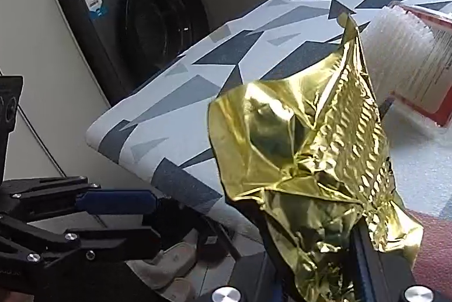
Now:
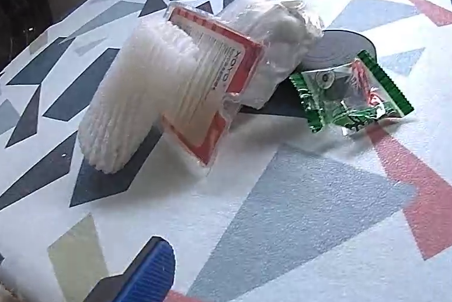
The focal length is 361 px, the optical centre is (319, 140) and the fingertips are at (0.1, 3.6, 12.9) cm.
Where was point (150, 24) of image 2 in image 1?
[395, 12]
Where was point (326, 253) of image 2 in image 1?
out of view
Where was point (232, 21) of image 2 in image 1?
out of view
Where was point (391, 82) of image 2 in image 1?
out of view
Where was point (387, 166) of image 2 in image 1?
out of view
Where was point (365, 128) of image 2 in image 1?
out of view
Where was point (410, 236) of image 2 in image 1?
out of view
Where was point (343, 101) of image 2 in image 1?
out of view
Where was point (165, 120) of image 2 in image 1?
[396, 94]
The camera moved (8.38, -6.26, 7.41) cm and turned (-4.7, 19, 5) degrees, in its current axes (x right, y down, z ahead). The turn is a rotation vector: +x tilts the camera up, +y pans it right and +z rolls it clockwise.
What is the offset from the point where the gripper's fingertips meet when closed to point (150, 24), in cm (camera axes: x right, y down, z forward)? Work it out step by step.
Same point in image 1: (395, 12)
Lens distortion: too large to triangulate
Depth ≈ 25.1 cm
Right of the camera ≈ -13.3 cm
Down from the camera ≈ -9.1 cm
From the fingertips = (right, down, depth) − fingertips = (-13.3, -9.1, 25.1) − (0.1, 3.6, 12.9) = (-13.4, -12.7, 12.2) cm
Between the fingers? no
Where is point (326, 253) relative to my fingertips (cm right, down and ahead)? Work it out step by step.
Same point in image 1: out of view, so can't triangulate
Depth ≈ 20.9 cm
Right of the camera ≈ 0.4 cm
Down from the camera ≈ 6.8 cm
From the fingertips = (right, down, depth) − fingertips = (0.4, 6.8, 20.9) − (0.1, 3.6, 12.9) = (0.3, 3.2, 8.0) cm
Between the fingers? no
